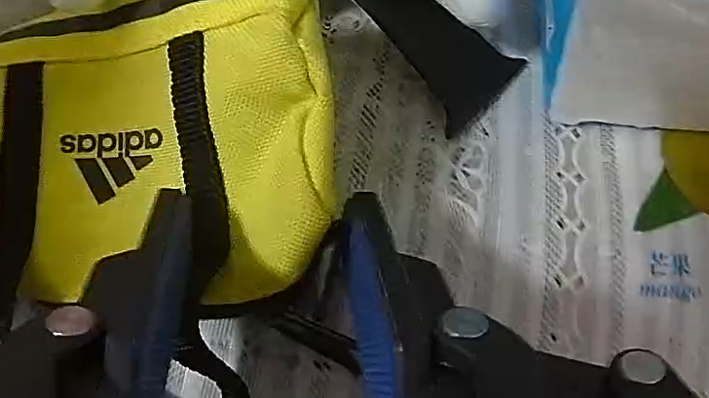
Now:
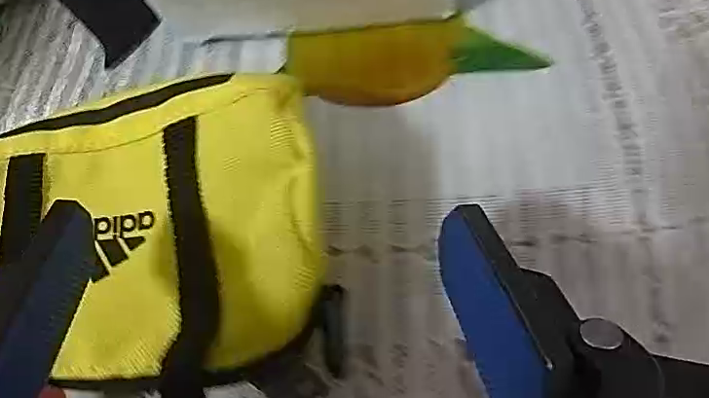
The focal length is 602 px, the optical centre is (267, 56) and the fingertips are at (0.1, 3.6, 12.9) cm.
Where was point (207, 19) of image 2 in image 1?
[603, 102]
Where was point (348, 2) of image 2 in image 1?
out of view
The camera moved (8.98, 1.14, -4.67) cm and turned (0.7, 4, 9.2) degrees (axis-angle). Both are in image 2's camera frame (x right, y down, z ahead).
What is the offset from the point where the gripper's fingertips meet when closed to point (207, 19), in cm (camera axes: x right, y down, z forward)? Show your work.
In image 1: (603, 102)
Lens distortion: too large to triangulate
Depth: about 17.8 cm
Right of the camera = (x - centre x) * depth / focal length = (207 - 267) * 17.8 / 602 = -1.8 cm
Down from the camera = (y - centre y) * depth / focal length = (19 - 56) * 17.8 / 602 = -1.1 cm
From the fingertips = (right, down, depth) - fingertips = (-1.8, -1.1, 17.8) - (0.1, 3.6, 12.9) = (-1.9, -4.7, 4.9) cm
Would closing now pinch that exact spot? no
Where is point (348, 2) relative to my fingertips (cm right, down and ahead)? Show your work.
In image 1: out of view, so can't triangulate
Depth: about 16.9 cm
Right of the camera = (x - centre x) * depth / focal length = (348 - 267) * 16.9 / 602 = 2.3 cm
Down from the camera = (y - centre y) * depth / focal length = (2 - 56) * 16.9 / 602 = -1.5 cm
From the fingertips = (right, down, depth) - fingertips = (2.3, -1.5, 16.9) - (0.1, 3.6, 12.9) = (2.2, -5.1, 4.0) cm
Would closing now pinch that exact spot? no
